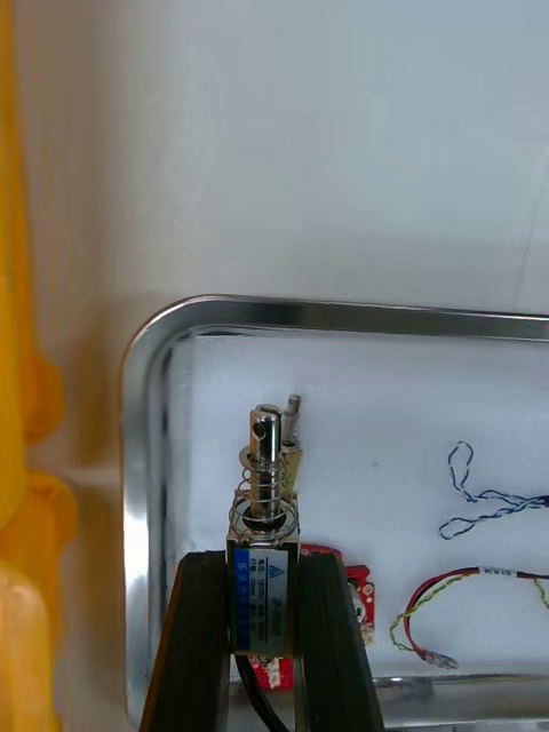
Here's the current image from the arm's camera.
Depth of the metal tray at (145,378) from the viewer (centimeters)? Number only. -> 18.3
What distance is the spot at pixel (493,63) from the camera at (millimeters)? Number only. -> 193
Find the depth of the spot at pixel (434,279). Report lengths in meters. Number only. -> 0.216
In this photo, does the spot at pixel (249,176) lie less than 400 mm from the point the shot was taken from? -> yes
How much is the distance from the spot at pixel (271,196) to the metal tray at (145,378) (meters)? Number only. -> 0.095
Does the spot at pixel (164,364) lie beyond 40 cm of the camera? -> no
